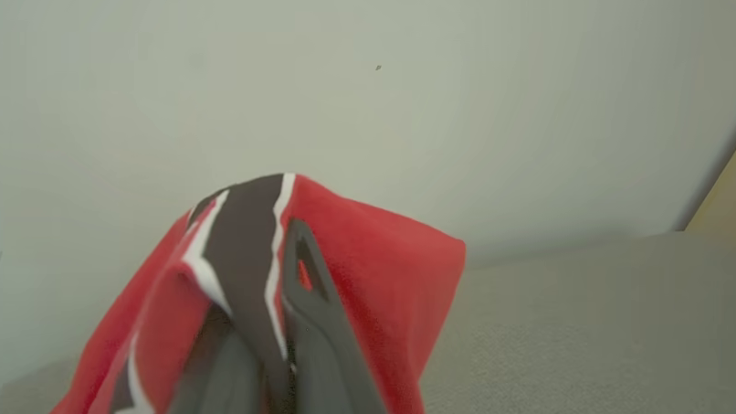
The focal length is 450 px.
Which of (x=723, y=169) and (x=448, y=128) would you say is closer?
(x=448, y=128)

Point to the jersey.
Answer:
(377, 278)

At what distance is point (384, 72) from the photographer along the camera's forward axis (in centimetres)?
44.7

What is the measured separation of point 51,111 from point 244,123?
0.531ft

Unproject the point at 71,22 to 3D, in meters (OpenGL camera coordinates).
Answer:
(-0.219, 0.139, -0.302)

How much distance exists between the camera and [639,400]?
1.243ft

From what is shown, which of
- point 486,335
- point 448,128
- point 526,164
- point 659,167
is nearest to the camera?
point 486,335

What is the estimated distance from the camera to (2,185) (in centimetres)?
33.1

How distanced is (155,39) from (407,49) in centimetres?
23.3

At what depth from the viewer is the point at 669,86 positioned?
651mm

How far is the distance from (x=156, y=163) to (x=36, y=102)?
10.7 centimetres

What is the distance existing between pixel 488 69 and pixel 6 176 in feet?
1.57

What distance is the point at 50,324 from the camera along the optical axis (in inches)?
16.40

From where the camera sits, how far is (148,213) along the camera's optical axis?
40.6cm

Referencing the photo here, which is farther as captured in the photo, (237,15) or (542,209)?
(542,209)

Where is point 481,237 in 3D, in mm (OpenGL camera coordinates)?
(156, -42, -646)

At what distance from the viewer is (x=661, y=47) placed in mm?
603

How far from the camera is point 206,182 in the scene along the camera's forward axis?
0.42 metres
